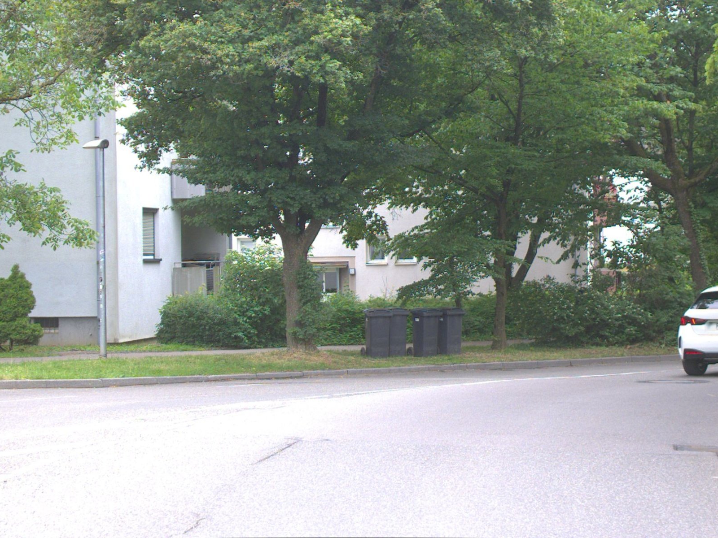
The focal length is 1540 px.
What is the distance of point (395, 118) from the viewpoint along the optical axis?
26837mm

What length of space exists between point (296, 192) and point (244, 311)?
1132 centimetres

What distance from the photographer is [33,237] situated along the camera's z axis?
1500 inches

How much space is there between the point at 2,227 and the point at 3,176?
126 centimetres

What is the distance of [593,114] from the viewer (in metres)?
31.4

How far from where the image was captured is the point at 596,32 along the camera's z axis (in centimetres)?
2878

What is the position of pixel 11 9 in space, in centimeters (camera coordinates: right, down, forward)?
(-797, -592, 3519)

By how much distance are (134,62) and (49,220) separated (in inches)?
209

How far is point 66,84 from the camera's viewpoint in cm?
3117

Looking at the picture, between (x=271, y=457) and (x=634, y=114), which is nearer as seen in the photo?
(x=271, y=457)

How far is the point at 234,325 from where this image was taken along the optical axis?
36.7 metres

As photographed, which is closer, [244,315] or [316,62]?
[316,62]

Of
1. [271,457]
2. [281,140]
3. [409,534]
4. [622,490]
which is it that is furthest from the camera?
[281,140]

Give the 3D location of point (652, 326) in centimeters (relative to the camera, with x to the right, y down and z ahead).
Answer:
(642, 124, 3370)

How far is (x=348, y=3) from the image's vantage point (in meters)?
23.1

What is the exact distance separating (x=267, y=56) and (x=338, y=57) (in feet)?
3.47

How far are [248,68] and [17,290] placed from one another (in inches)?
489

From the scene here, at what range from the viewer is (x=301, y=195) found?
26.0m

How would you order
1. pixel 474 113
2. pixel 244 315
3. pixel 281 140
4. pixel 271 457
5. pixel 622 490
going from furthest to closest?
pixel 244 315 > pixel 474 113 > pixel 281 140 > pixel 271 457 > pixel 622 490

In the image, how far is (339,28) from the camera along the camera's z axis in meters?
22.7

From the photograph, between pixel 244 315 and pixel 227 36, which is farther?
pixel 244 315

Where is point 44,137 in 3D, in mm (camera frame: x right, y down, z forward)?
(-7803, -3241, 38041)

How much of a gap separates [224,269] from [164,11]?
20.2 metres
